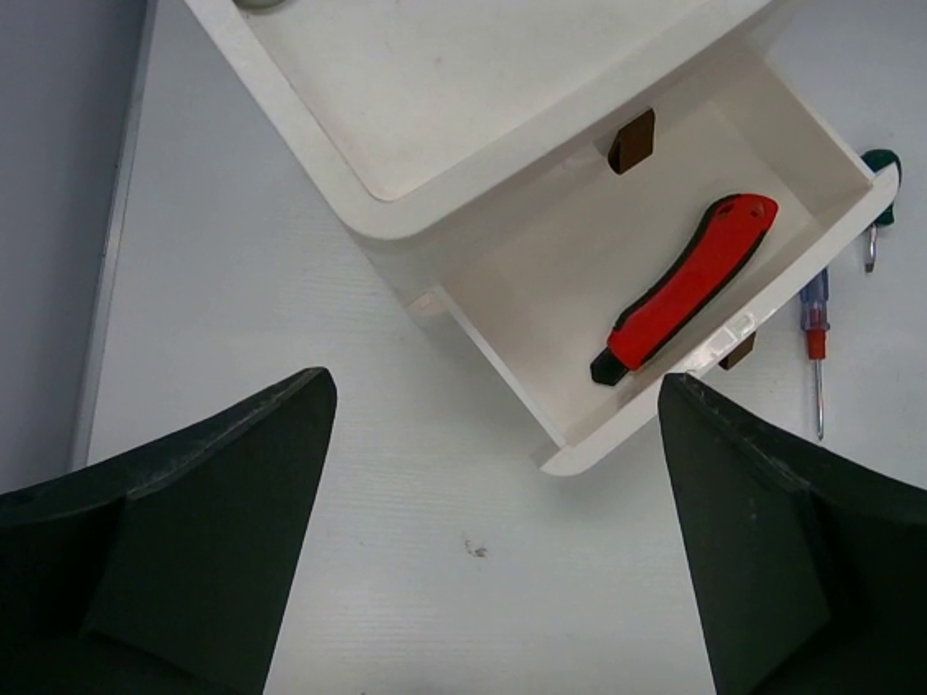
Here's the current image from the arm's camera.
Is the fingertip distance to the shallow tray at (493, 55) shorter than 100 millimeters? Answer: No.
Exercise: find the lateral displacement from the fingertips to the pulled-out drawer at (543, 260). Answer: 20 millimeters right.
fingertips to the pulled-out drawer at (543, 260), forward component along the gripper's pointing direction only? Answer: 206 millimeters.
